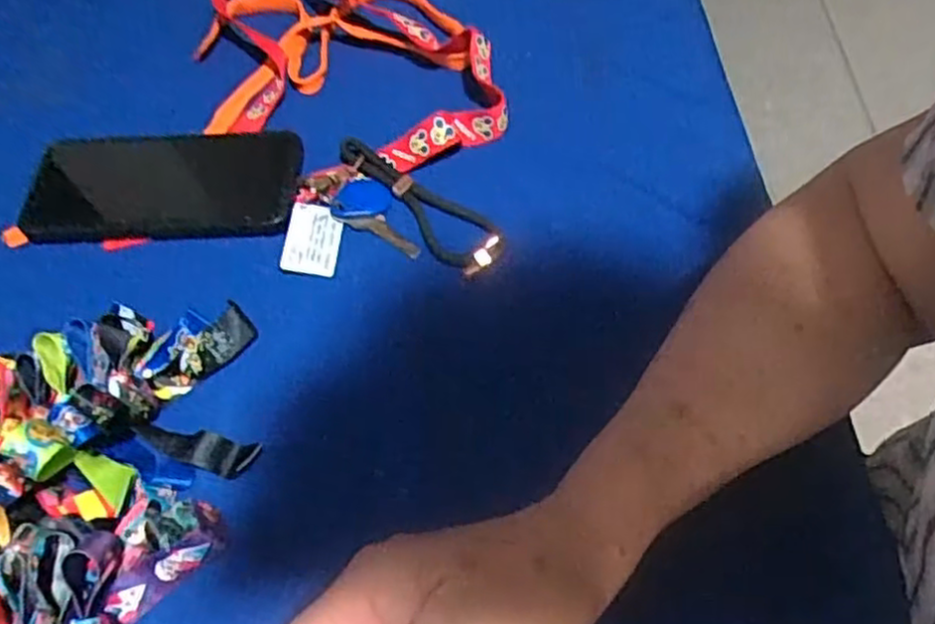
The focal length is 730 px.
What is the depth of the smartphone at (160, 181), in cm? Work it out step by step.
Opposite edges: (26, 193), (300, 182)
True size parallel to the image plane ~ 17.0 cm
Apparent size = sqrt((300 - 26)**2 + (193 - 182)**2) = 274 px
Distance = focal length * true size / apparent size = 730 * 17.0 / 274 = 45.3 cm
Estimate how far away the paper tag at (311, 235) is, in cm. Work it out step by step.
Opposite edges: (319, 205), (304, 275)
True size parallel to the image plane ~ 4.2 cm
Apparent size = sqrt((319 - 304)**2 + (275 - 205)**2) = 72 px
Distance = focal length * true size / apparent size = 730 * 4.2 / 72 = 42.6 cm
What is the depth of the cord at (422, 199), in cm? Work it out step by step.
Opposite edges: (340, 157), (499, 254)
True size parallel to the image plane ~ 11.1 cm
Apparent size = sqrt((499 - 340)**2 + (254 - 157)**2) = 186 px
Distance = focal length * true size / apparent size = 730 * 11.1 / 186 = 43.6 cm
